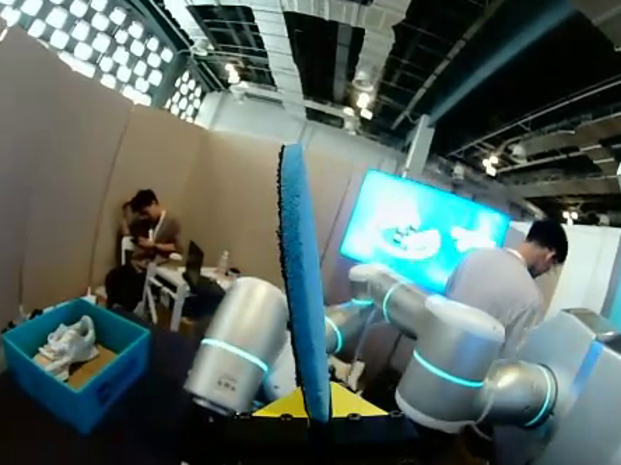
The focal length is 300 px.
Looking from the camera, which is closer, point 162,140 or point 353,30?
point 162,140

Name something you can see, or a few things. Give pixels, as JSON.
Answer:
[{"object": "insole", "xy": [301, 279]}]

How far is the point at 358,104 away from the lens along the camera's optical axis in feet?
20.526

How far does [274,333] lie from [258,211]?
7.256ft

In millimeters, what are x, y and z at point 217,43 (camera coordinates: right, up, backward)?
(-2011, 4136, -5230)

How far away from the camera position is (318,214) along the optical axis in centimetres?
241.4

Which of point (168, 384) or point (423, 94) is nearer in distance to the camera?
point (168, 384)

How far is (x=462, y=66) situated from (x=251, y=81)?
499.2cm

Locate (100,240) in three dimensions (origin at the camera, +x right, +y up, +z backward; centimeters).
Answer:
(-181.1, -0.8, -208.3)

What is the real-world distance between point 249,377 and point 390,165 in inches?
289.84

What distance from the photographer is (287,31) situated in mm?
4079

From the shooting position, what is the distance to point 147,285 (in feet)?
5.961

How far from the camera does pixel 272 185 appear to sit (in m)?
2.507

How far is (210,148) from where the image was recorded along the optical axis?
8.750 ft

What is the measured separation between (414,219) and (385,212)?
0.682 feet

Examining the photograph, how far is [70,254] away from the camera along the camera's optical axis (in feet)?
5.951

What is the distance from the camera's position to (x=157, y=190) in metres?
2.506

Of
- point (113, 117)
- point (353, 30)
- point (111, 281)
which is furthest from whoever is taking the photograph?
point (353, 30)
